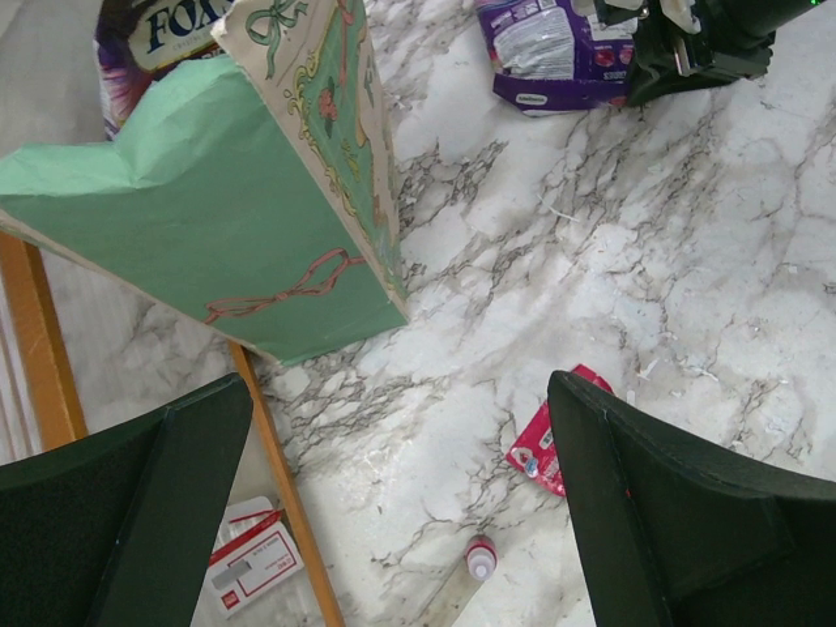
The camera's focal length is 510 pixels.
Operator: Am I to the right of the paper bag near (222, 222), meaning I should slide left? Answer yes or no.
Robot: yes
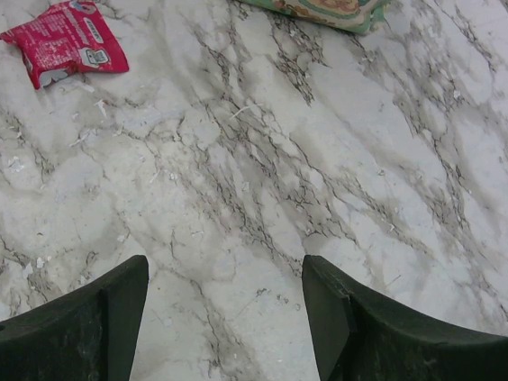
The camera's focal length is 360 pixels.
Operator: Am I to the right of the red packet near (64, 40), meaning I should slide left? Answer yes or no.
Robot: yes
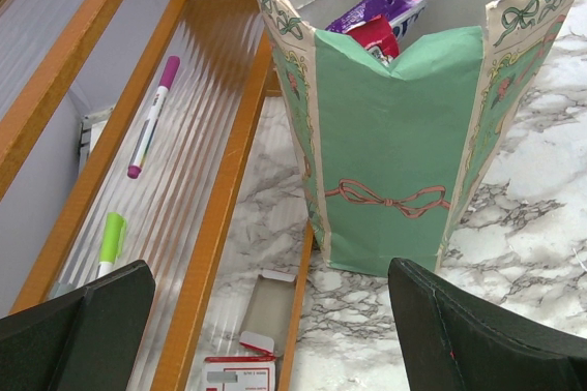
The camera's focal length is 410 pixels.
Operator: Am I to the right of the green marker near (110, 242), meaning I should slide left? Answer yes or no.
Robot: yes
